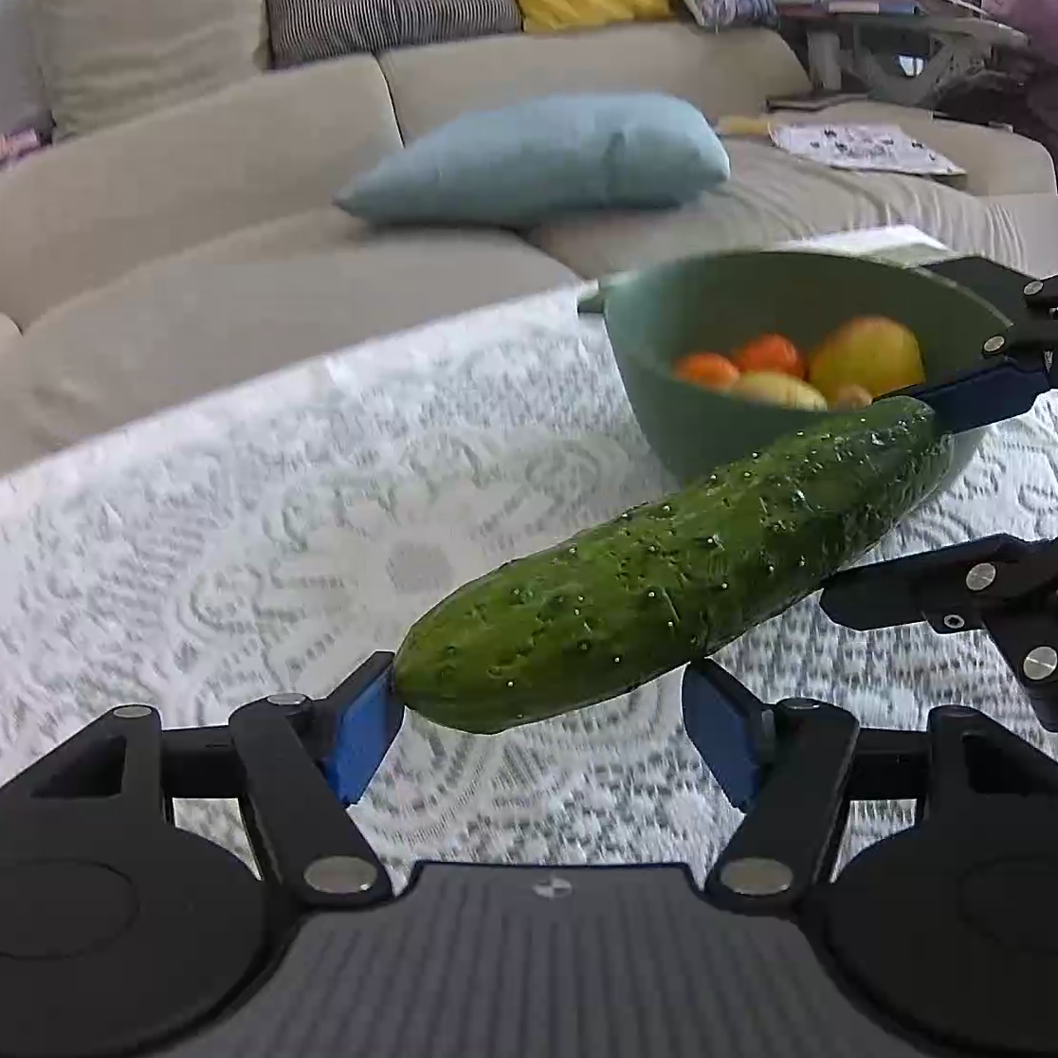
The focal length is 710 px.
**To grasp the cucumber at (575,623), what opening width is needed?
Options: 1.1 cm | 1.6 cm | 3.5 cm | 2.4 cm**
3.5 cm

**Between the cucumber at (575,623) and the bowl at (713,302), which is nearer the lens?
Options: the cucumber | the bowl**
the cucumber

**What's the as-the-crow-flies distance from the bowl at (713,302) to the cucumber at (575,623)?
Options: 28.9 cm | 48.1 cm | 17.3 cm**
28.9 cm

